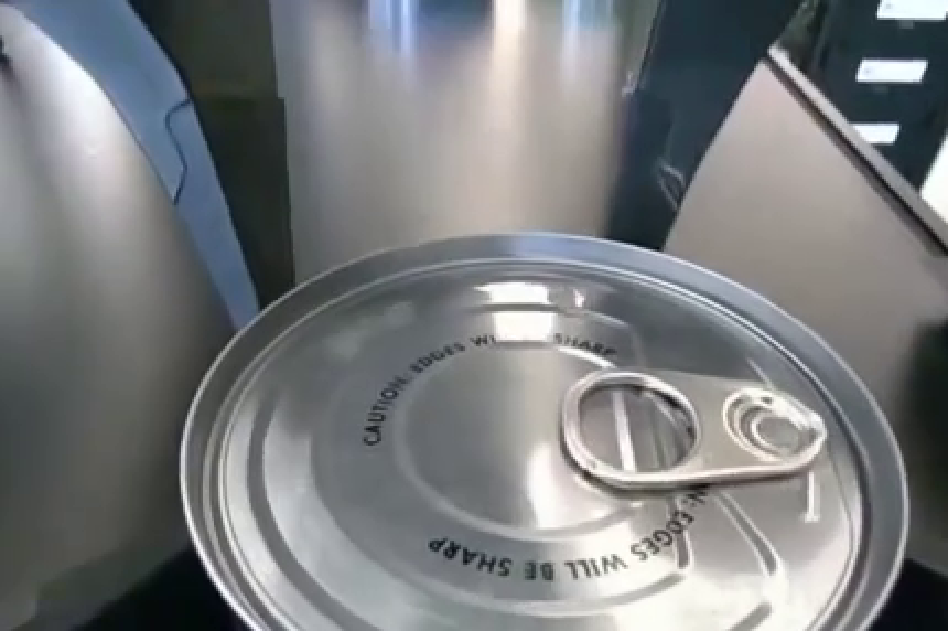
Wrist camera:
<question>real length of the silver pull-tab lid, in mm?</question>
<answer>31</answer>
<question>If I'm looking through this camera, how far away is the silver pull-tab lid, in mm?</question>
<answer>84</answer>
